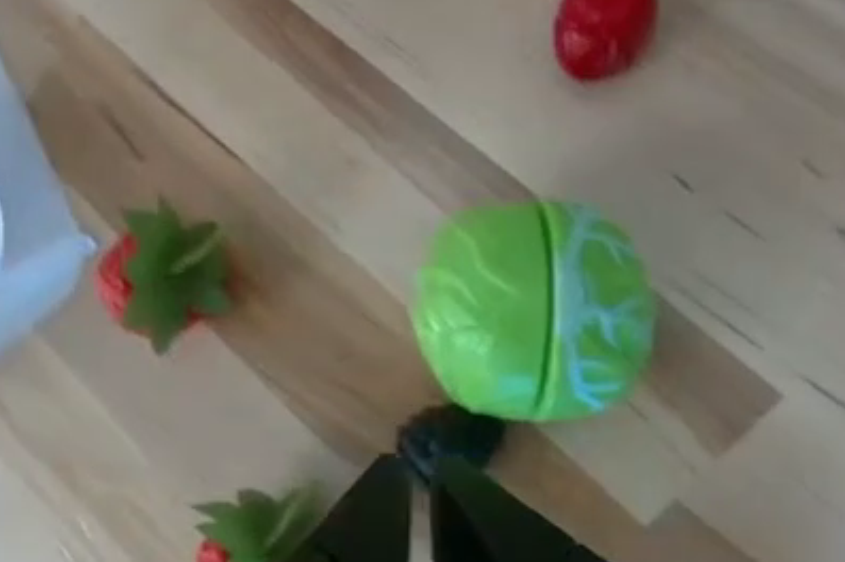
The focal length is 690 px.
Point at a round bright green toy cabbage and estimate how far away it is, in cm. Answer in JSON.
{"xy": [535, 311], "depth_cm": 13.7}
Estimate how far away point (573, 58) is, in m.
0.17
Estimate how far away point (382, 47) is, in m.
0.20
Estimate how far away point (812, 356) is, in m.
0.16
